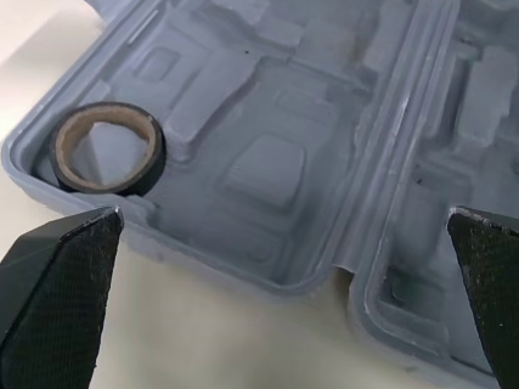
the black tape roll at [78, 120] width (real)	1.6 inches.
the black tape roll at [78, 120] depth from viewpoint	7.2 inches.
